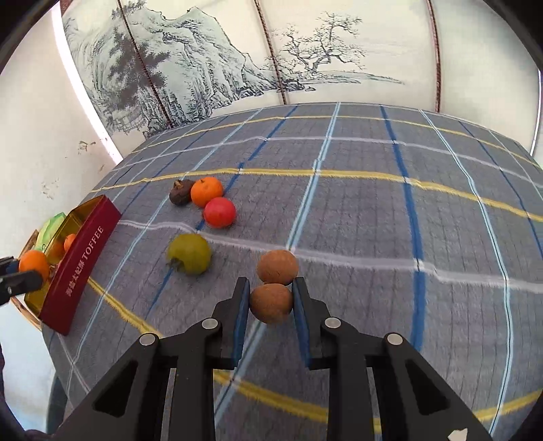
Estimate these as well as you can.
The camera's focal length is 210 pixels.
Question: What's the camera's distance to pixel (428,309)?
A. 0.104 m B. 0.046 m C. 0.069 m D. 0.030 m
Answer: A. 0.104 m

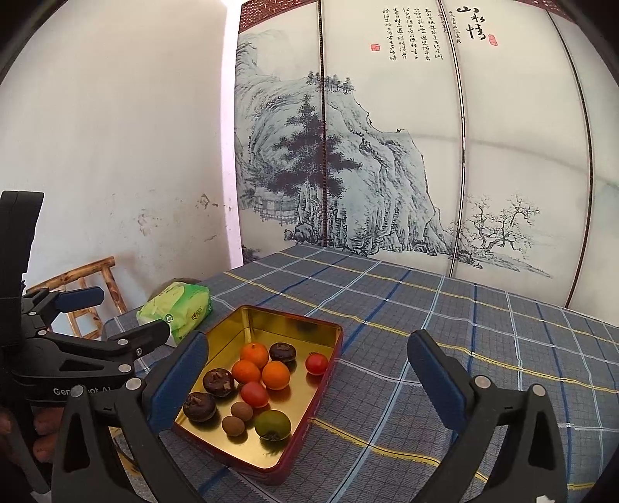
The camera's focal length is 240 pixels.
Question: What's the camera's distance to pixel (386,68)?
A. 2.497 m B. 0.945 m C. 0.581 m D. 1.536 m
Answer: C. 0.581 m

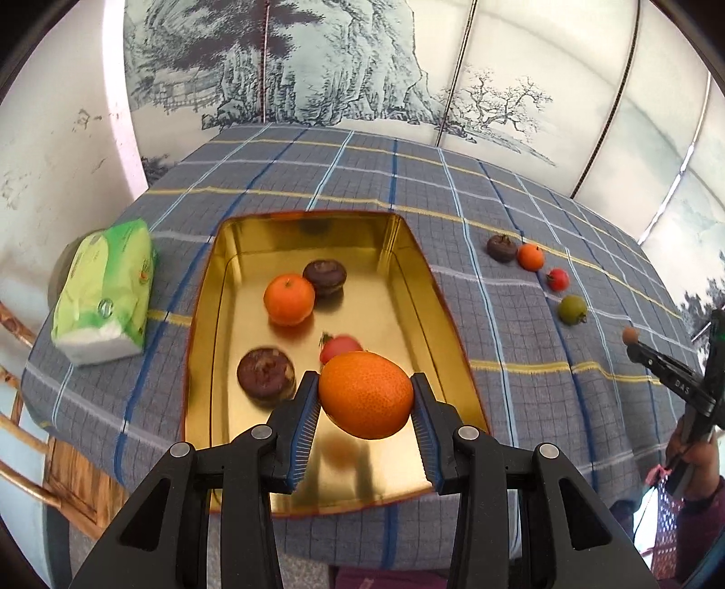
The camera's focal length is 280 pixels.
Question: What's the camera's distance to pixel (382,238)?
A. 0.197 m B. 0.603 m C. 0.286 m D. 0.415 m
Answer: C. 0.286 m

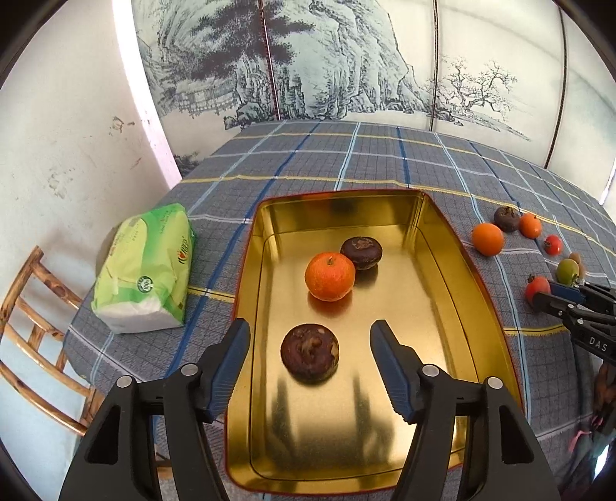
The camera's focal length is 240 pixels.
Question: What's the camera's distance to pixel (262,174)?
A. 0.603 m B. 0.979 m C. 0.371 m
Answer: C. 0.371 m

